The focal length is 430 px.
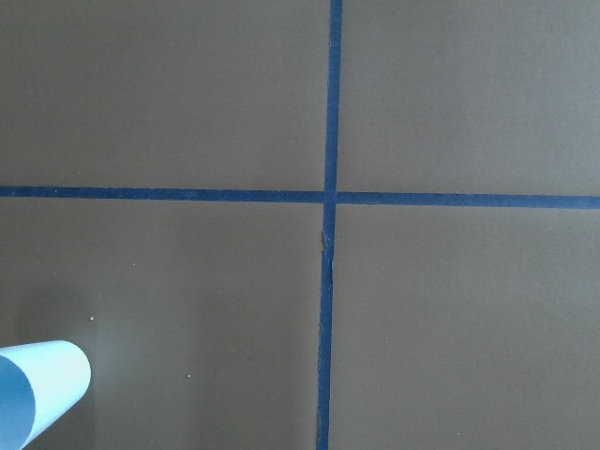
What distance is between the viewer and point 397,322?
357mm

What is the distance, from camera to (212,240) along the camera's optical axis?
1.227 ft

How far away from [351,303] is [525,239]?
15.0 centimetres

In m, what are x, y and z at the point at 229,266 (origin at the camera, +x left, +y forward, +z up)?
(0.062, 0.372, -0.037)

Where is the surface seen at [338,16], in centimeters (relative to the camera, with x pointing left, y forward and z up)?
(-3.2, 36.8, 17.6)

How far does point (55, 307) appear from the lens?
0.39 m

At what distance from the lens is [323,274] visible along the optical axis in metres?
0.36

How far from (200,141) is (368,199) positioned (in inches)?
6.07

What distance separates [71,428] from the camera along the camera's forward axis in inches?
14.99

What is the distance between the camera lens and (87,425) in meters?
0.38

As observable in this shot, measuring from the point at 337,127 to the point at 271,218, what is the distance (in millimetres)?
96

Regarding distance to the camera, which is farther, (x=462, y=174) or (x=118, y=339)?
(x=118, y=339)

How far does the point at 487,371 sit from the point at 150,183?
32.3cm

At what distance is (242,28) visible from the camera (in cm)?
37.7

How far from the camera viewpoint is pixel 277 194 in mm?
369

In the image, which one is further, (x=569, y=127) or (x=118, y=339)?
(x=118, y=339)

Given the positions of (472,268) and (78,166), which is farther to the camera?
(78,166)

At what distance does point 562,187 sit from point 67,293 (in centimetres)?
43.0

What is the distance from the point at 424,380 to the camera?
0.35m

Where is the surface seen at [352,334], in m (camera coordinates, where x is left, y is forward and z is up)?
(-0.042, 0.360, -0.092)

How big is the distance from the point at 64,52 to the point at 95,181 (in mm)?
122
